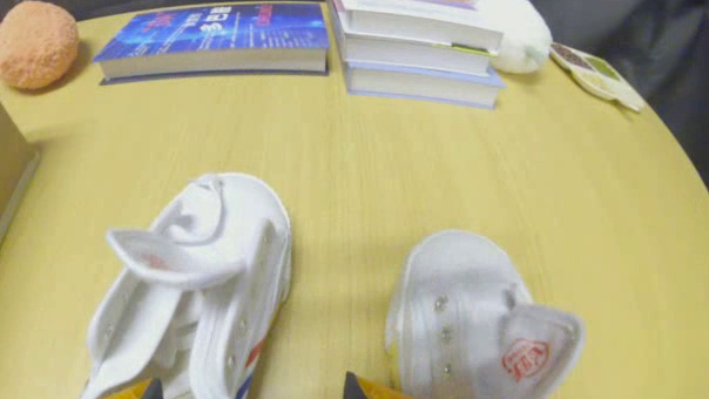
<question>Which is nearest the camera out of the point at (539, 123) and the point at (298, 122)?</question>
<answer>point at (298, 122)</answer>
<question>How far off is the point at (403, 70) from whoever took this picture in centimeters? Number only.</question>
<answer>35.5</answer>
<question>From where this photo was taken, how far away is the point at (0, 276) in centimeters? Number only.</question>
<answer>18.6</answer>
